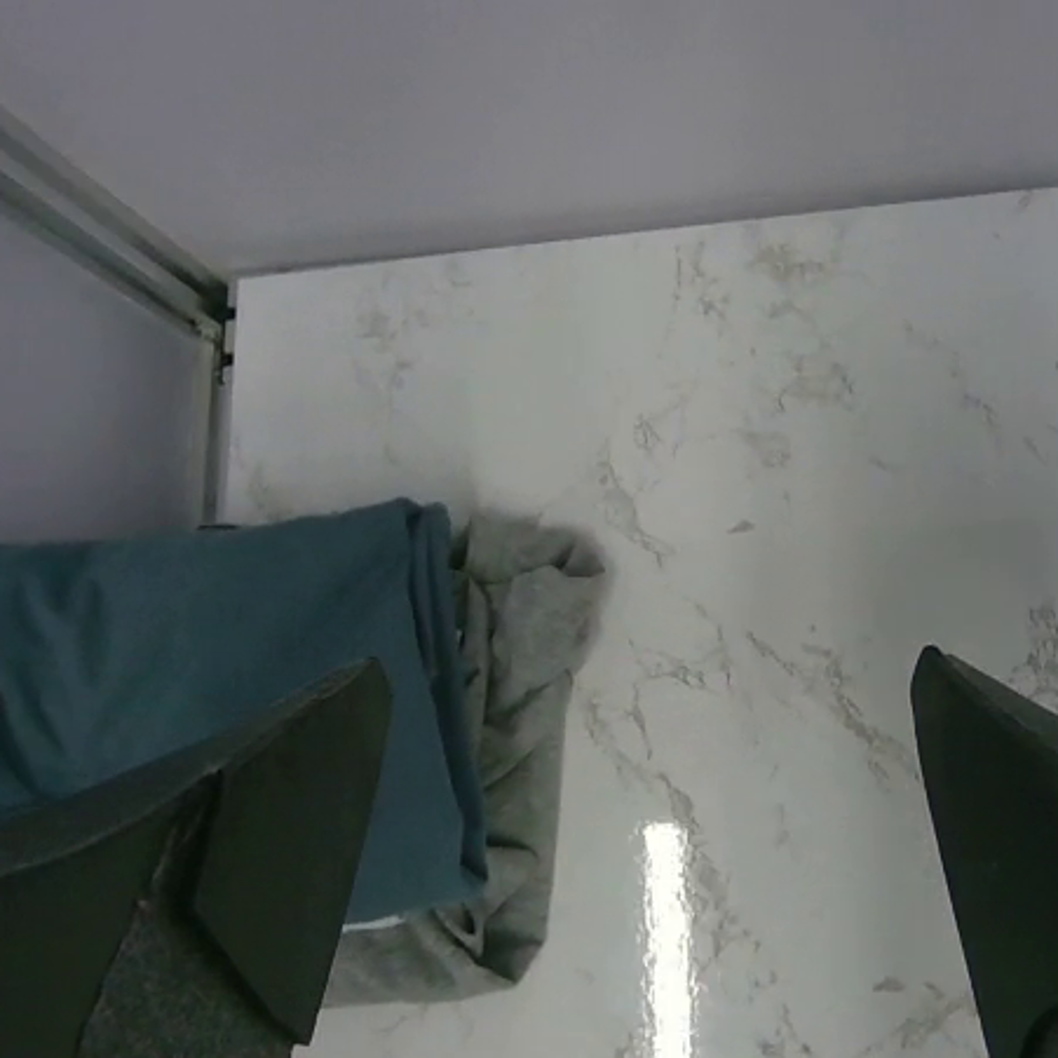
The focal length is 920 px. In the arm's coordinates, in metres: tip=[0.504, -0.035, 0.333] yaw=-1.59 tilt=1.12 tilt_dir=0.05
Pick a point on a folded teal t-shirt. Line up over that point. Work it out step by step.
Folded teal t-shirt: at (174, 681)
Spot straight below the gripper: (749, 751)
Error right in the picture ≈ -0.241 m
Error up in the picture ≈ 0.028 m
Picture right, in the arm's axes = (cos(yaw), sin(yaw)) = (cos(-1.59), sin(-1.59)) = (-0.019, -1.000)
Picture up, in the arm's axes = (-sin(yaw), cos(yaw)) = (1.000, -0.019)
Move = error right × picture right + error up × picture up = -0.241 × (-0.019, -1.000) + 0.028 × (1.000, -0.019) = (0.033, 0.240) m
Target = tip + move = (0.504, -0.035) + (0.033, 0.240) = (0.537, 0.205) m
Length of the move = √(0.033² + 0.240²) = 0.242 m
Lined up already (within 0.02 m)? 0.242 ≥ 0.02, so no
